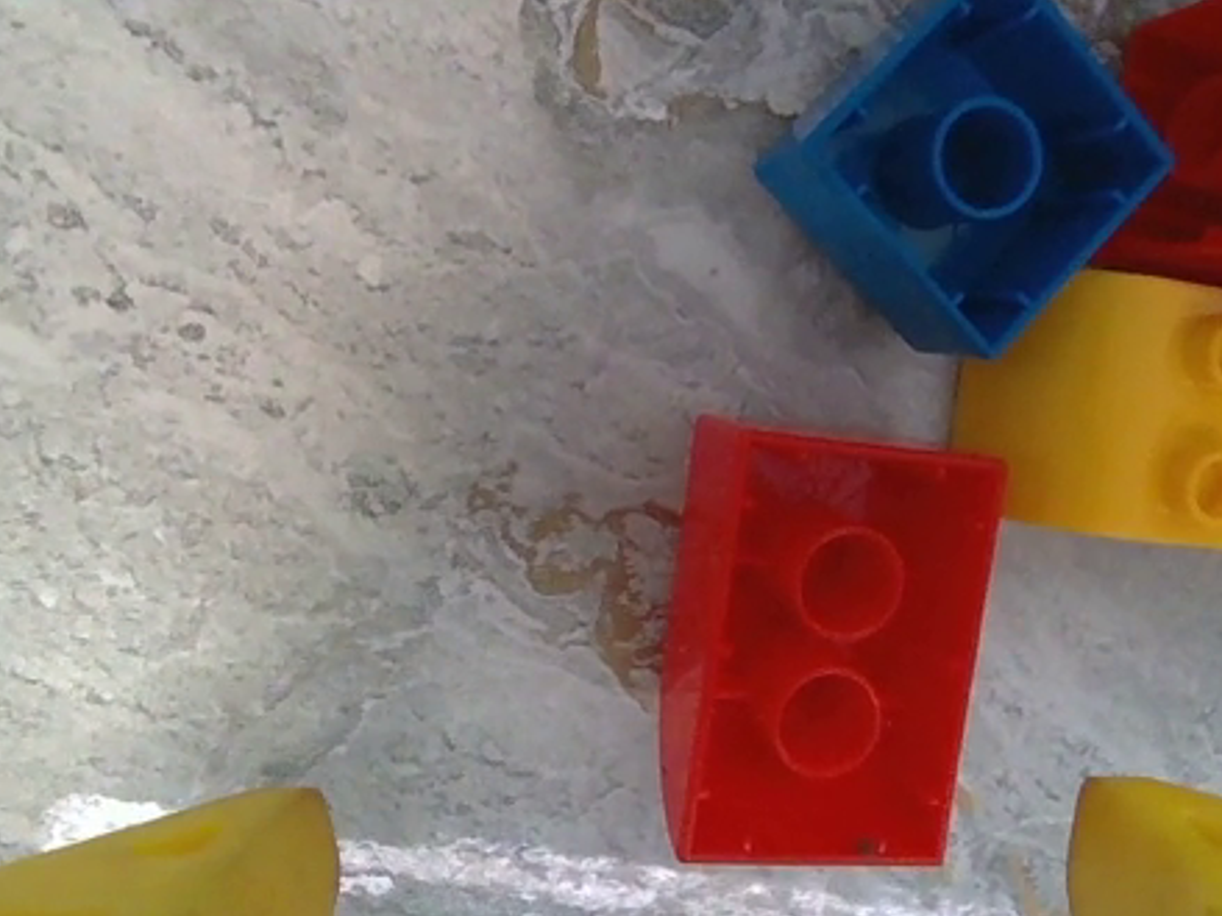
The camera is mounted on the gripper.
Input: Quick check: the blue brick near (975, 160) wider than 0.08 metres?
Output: No.
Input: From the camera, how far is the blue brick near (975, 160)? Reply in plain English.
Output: It's about 0.124 metres away.
